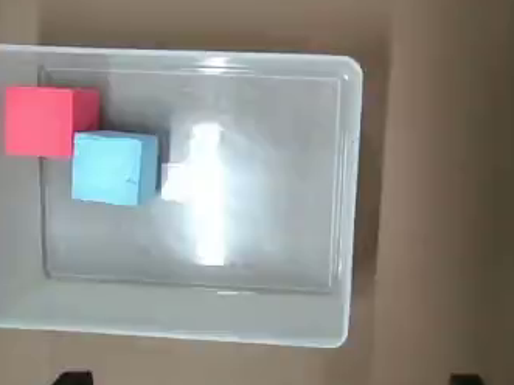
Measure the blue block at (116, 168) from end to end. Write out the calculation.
Physical size ≈ 7.4 cm
Edges: (74, 164), (157, 172)
Size in the image = √((157 − 74)² + (172 − 164)²) = 83 px
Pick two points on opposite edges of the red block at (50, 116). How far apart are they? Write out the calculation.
Physical size ≈ 6.2 cm
Edges: (49, 157), (52, 88)
Size in the image = √((52 − 49)² + (157 − 88)²) = 69 px
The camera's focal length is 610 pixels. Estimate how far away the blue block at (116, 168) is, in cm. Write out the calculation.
Distance from the camera = focal length × physical size ÷ size in the image = 610 × 7.4 ÷ 83 = 54.4 cm
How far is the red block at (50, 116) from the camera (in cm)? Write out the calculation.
Distance from the camera = focal length × physical size ÷ size in the image = 610 × 6.2 ÷ 69 = 54.8 cm
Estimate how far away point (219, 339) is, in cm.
51.6
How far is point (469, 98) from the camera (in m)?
0.571
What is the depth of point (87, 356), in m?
0.631
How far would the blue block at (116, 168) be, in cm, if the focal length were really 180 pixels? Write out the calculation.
Distance from the camera = focal length × physical size ÷ size in the image = 180 × 7.4 ÷ 83 = 16.0 cm
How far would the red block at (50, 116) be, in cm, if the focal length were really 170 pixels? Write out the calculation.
Distance from the camera = focal length × physical size ÷ size in the image = 170 × 6.2 ÷ 69 = 15.3 cm
